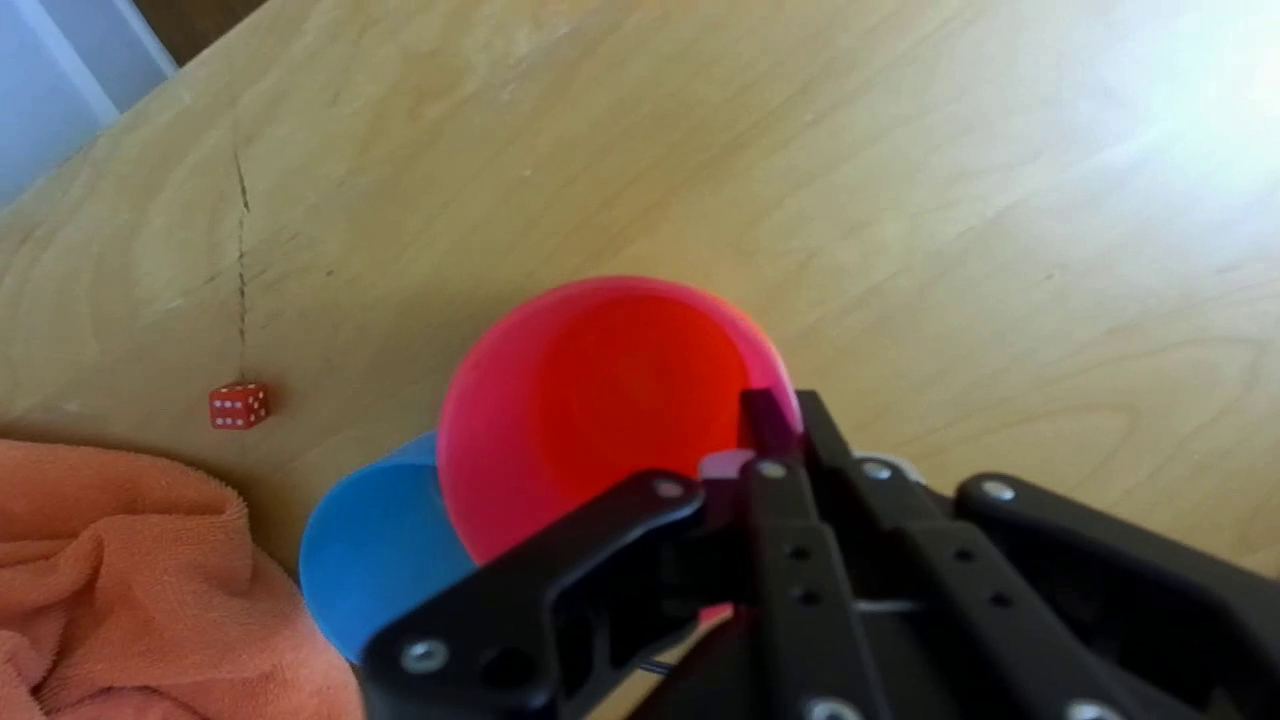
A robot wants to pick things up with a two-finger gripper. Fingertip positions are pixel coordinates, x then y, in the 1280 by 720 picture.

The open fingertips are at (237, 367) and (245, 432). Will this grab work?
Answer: Yes

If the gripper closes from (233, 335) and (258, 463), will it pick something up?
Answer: Yes

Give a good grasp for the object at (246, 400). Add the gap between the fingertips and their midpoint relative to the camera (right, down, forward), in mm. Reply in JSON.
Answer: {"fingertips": [[201, 398], [291, 402]], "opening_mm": 37, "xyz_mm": [-162, 15, 298]}

